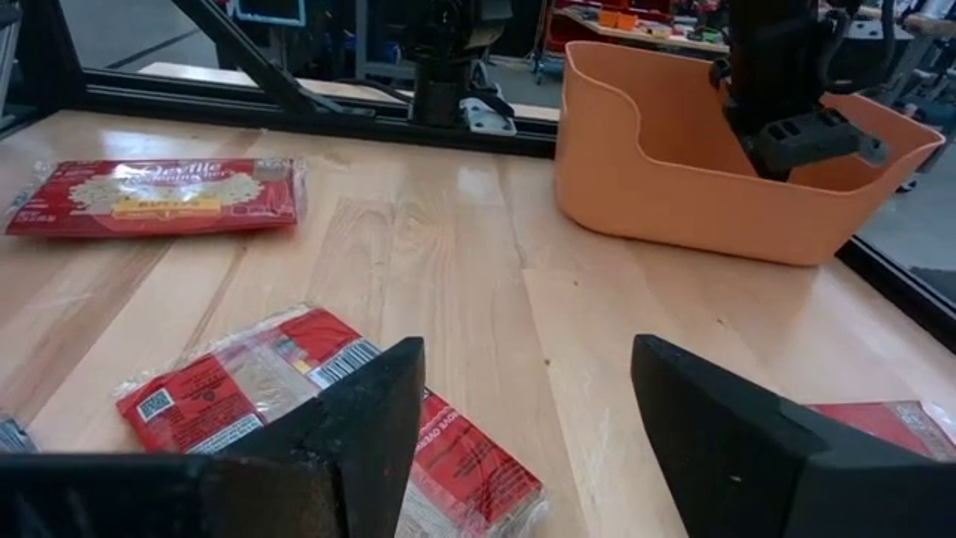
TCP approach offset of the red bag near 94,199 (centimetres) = 20.6
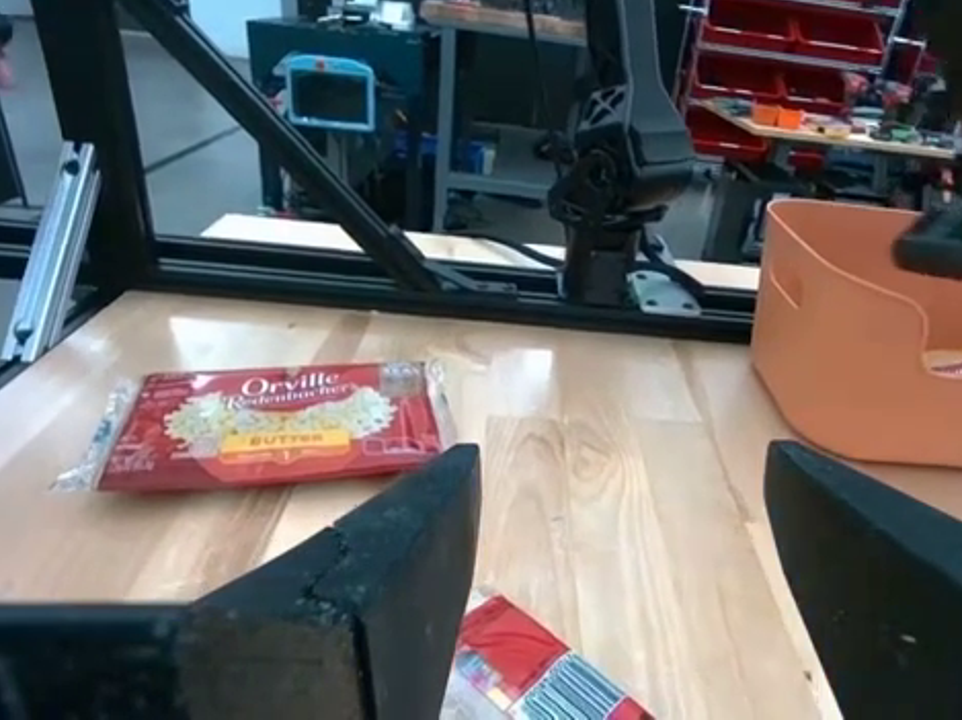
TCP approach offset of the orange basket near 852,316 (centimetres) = 24.6
